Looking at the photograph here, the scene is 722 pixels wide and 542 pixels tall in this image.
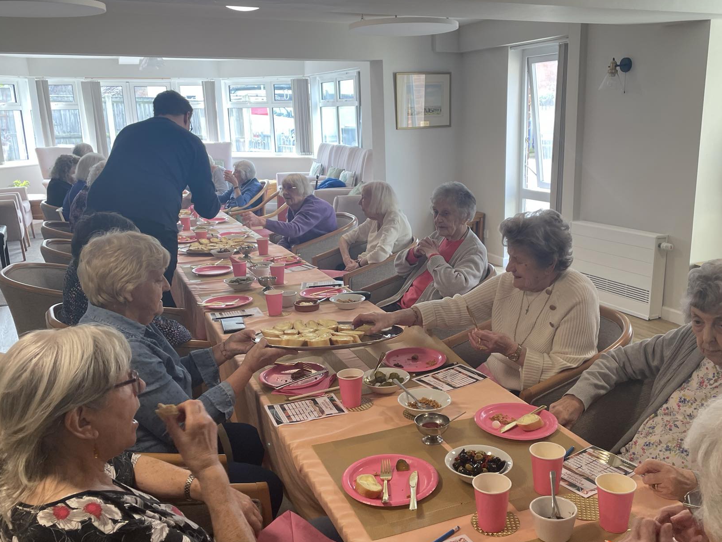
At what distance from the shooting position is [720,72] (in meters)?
4.44

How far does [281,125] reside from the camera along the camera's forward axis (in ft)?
39.1

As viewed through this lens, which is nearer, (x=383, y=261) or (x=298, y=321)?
(x=298, y=321)

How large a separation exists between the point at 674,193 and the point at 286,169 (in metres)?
8.03

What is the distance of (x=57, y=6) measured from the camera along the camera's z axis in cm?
388

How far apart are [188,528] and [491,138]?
6261 mm

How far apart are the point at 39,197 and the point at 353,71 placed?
209 inches

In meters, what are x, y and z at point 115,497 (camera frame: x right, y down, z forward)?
(-0.43, 0.40, 1.16)

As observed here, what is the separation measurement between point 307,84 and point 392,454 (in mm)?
10303

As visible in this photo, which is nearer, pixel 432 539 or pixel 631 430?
pixel 432 539

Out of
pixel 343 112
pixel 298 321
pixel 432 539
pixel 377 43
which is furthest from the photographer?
pixel 343 112

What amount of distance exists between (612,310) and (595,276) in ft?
10.7

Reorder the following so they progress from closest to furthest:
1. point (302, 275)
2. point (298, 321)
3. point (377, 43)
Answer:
point (298, 321) → point (302, 275) → point (377, 43)

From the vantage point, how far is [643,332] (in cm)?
465

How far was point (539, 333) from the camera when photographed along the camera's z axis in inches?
89.2

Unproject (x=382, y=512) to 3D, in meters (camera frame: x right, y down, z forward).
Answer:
(0.04, 0.51, 1.33)

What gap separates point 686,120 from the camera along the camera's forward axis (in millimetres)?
4573

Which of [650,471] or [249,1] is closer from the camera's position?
[650,471]

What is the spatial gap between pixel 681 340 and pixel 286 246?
3.56m

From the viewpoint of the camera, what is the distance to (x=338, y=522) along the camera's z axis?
4.31ft

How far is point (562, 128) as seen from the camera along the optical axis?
18.9ft

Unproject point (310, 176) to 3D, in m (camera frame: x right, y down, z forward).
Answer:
(-0.78, -1.49, 10.08)

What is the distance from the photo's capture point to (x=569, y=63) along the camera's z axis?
5.50 metres
